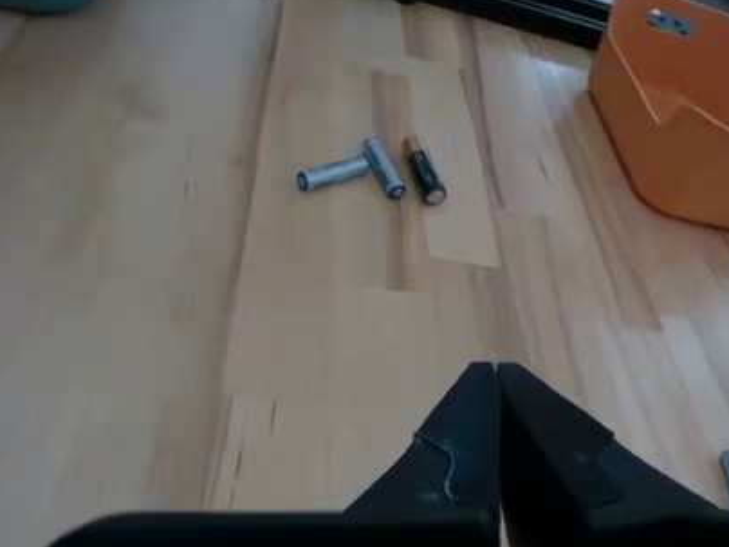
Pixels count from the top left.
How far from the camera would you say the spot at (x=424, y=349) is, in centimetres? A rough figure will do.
Close to 27 cm.
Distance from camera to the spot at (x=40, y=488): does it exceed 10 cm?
Yes
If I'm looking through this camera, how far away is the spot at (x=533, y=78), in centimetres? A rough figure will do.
Around 47 cm.
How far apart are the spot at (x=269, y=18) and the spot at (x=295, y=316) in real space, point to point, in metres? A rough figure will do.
Straight line: 0.26 m.
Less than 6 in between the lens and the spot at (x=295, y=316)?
No
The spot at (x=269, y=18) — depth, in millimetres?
Roughly 428 mm from the viewpoint.
